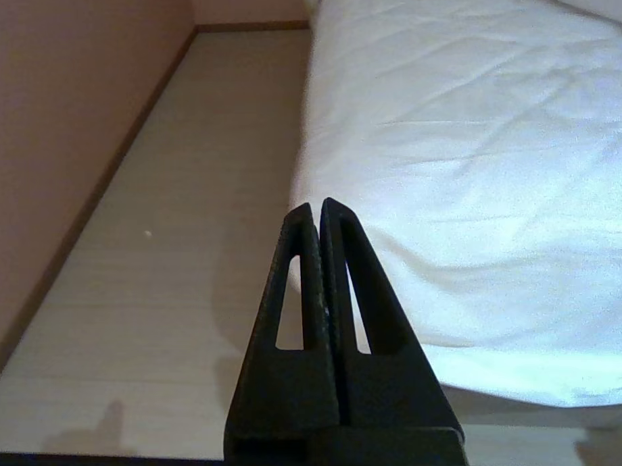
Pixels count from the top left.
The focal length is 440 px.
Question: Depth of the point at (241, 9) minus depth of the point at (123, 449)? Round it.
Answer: 1.46m

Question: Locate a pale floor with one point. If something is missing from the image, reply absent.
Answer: (170, 257)

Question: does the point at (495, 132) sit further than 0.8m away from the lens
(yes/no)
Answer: no

